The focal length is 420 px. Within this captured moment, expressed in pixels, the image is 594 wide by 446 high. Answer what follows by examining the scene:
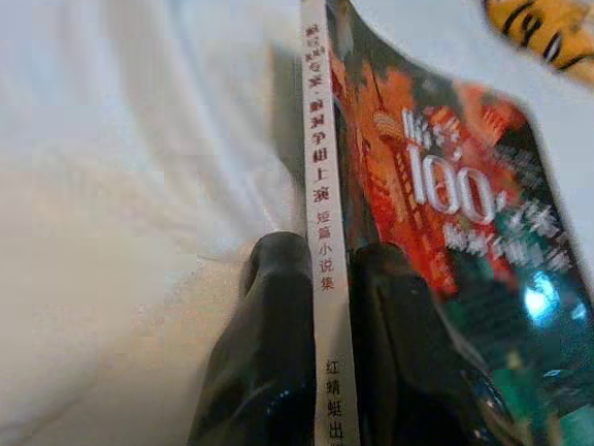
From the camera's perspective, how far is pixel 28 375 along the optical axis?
3.05 inches

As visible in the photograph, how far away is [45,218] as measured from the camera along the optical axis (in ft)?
0.305

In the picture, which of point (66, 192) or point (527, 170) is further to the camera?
point (527, 170)

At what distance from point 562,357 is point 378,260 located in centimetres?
9.5

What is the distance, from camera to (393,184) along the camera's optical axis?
14.1 cm

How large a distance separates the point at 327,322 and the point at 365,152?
7.1 centimetres

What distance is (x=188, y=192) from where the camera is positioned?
110 millimetres

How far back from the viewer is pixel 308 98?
0.110 m

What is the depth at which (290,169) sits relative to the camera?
128 mm

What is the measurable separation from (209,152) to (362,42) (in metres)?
0.082

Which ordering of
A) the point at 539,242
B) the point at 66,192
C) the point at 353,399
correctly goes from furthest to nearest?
the point at 539,242 > the point at 66,192 > the point at 353,399

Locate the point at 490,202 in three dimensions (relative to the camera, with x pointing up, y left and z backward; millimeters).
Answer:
(8, -75, -162)

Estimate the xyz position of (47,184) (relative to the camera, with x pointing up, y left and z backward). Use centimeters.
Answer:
(0.9, 5.8, -9.7)

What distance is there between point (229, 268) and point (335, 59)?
67 mm

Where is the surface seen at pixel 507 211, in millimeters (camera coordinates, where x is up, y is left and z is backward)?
(5, -82, -163)

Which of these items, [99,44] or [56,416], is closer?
[56,416]

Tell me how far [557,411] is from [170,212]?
0.415 ft

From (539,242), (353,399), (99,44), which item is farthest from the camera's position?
(539,242)

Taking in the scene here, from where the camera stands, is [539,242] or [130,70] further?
[539,242]

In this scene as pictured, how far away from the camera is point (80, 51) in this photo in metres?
0.122

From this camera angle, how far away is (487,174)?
0.551ft

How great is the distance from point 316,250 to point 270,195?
29mm

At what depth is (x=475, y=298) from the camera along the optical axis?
0.135 m
